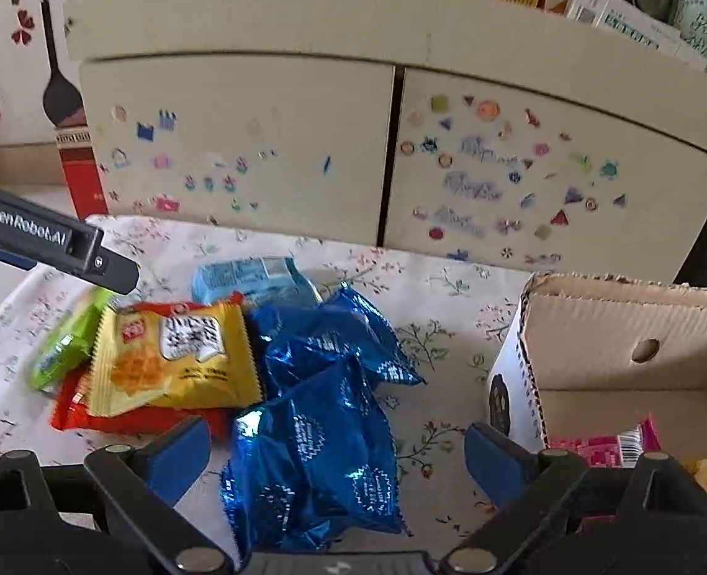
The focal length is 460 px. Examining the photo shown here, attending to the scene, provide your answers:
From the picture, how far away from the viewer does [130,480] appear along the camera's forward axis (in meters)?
0.07

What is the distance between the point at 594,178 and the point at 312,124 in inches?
8.22

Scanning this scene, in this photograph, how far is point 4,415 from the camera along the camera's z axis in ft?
0.71

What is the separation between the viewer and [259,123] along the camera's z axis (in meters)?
0.32

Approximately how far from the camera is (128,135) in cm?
34.5

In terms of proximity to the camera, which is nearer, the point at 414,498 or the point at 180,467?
the point at 180,467

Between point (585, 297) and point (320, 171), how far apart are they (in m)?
0.21

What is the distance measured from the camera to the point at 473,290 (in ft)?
1.12

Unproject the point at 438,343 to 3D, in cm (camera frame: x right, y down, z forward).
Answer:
(5.5, 3.6, 29.4)

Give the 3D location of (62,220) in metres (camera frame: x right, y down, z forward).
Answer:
(-0.115, -0.029, 0.156)

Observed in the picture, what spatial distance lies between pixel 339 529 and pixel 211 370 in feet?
0.31

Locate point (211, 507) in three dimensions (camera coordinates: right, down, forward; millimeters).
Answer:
(-68, 105, 197)

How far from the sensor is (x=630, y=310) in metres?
0.21

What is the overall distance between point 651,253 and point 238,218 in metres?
0.35

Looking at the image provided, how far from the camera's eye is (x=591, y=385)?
0.25m

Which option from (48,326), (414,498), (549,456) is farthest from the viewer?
(48,326)

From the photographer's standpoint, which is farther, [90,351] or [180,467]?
[90,351]

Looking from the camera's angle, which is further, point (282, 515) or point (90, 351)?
point (90, 351)

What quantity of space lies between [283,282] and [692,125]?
32.0 centimetres

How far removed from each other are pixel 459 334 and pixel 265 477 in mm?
173

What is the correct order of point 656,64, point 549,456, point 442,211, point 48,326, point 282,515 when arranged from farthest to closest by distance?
point 442,211
point 48,326
point 656,64
point 282,515
point 549,456

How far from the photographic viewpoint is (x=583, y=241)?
336 millimetres

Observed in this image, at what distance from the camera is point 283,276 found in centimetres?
31.4
